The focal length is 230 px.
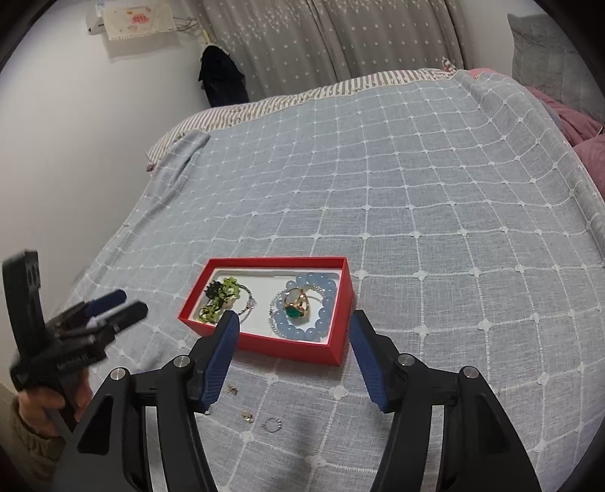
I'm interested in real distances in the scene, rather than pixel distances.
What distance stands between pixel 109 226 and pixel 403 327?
1.77m

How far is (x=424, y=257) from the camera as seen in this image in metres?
0.25

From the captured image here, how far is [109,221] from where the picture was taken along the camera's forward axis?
123.7cm

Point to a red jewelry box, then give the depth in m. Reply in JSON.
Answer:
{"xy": [261, 342], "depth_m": 0.201}

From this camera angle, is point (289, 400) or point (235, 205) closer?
point (289, 400)

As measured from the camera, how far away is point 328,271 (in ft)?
0.76

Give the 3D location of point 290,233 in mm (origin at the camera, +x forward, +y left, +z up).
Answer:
(371, 7, 35)

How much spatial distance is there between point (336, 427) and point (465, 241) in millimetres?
263

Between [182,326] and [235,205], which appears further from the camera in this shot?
[235,205]

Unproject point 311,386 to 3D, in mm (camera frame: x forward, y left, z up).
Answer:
(196, -15, -125)

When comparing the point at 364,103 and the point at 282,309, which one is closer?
the point at 282,309

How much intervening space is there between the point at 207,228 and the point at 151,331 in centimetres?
26.0

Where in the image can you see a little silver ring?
[272,423]

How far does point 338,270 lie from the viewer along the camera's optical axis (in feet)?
0.75

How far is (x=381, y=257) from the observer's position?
0.918 ft

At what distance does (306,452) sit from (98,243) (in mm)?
1689

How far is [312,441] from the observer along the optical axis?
0.504ft

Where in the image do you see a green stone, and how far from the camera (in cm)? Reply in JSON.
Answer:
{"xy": [297, 309], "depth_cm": 20.8}

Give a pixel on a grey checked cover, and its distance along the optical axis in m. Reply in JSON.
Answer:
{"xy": [416, 197], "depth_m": 0.343}

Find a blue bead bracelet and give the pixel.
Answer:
(320,322)

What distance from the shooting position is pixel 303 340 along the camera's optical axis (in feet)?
0.64

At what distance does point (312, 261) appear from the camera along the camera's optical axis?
9.36 inches

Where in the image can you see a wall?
(76, 151)
